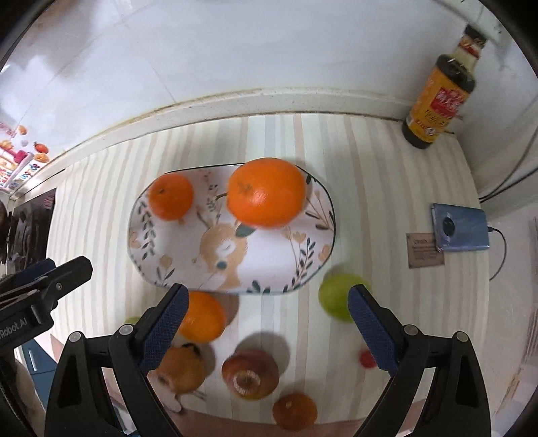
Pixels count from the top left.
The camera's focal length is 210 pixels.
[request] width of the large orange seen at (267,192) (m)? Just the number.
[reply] 0.083
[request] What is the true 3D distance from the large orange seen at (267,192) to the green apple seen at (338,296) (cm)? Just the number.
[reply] 12.6
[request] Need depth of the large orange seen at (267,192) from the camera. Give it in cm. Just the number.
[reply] 19.5
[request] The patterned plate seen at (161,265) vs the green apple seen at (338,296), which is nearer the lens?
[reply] green apple
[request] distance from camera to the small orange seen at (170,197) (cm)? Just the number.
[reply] 23.0
